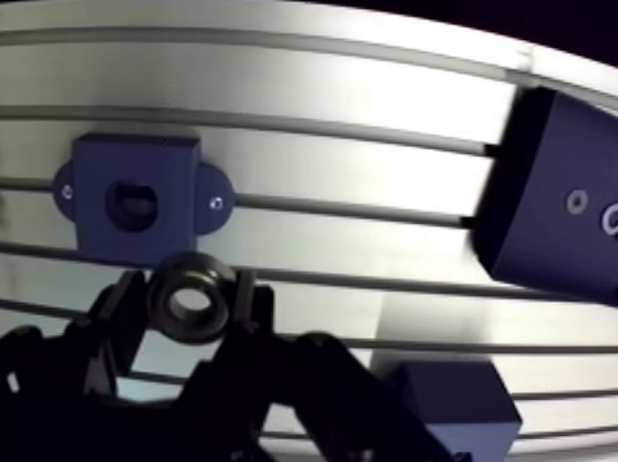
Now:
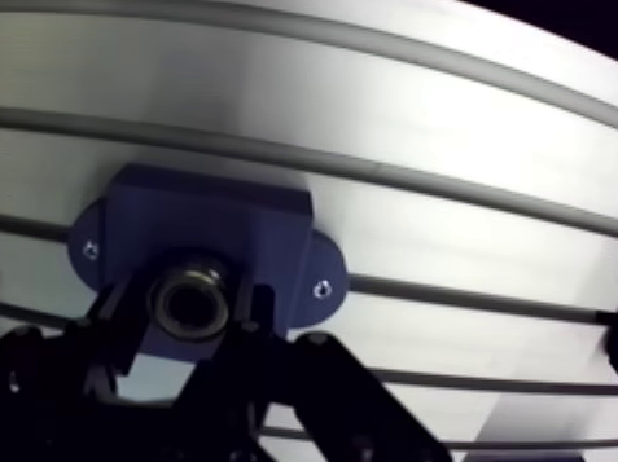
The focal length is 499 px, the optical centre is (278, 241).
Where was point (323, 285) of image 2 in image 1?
[216, 200]
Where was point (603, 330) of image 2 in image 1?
[467, 233]
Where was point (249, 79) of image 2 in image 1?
[154, 71]
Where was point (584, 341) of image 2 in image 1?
[452, 242]
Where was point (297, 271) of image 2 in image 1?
[190, 186]
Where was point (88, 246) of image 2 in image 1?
[66, 188]
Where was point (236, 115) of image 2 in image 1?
[149, 95]
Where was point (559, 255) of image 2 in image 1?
[400, 169]
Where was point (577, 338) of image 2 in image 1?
[444, 240]
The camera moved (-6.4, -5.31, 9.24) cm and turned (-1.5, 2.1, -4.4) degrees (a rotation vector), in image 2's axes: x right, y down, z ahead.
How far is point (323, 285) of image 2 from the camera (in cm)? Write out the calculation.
In image 1: (216, 200)
Lens distortion: small
With the camera's turn undone = (216, 200) rotated by (1.5, -2.1, 4.4) degrees = (201, 181)
Disparity in x = 201 - 323 = -122 px
Pixels from centre = 201 - 278 = -77 px
Depth = (focal length * move right - pixels from centre * move ahead) / disparity = (499 * (-6.4) - (-77) * 9.24) / (-122) = (-3193.6 - (-711.48)) / (-122) = -2482.12 / (-122) = 20.3 cm
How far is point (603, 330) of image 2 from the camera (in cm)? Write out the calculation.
In image 1: (467, 233)
Lens distortion: too large to triangulate
Depth ≈ 22.6 cm
